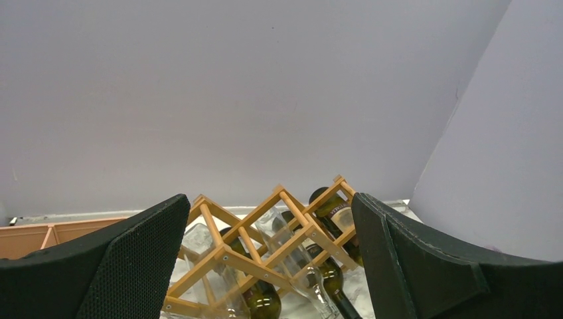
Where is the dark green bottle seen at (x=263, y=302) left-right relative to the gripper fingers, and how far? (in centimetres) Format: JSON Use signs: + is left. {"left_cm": 2.8}
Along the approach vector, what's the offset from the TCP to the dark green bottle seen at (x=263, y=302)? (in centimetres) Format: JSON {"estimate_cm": 5.2}
